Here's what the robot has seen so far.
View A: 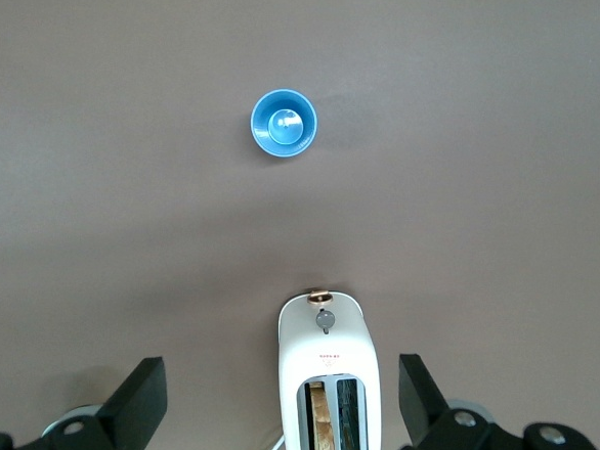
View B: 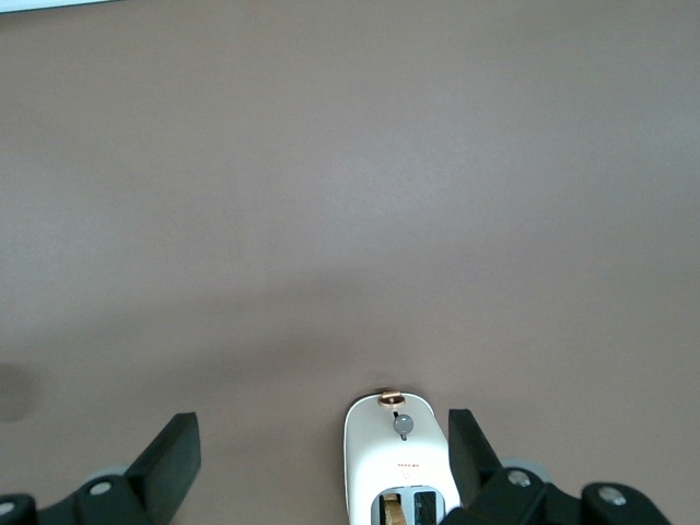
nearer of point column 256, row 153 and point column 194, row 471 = point column 194, row 471
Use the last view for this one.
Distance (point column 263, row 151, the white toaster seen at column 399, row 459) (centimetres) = 44.5
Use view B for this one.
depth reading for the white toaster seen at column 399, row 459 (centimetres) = 48.4
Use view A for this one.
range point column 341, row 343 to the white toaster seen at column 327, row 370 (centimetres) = 3.8
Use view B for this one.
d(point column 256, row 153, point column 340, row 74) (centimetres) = 16.4
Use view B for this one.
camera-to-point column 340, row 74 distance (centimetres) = 60.1
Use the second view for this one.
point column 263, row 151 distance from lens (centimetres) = 60.8
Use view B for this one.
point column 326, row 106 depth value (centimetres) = 60.4
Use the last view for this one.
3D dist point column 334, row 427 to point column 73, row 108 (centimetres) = 59.6
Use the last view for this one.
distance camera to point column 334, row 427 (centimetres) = 64.3
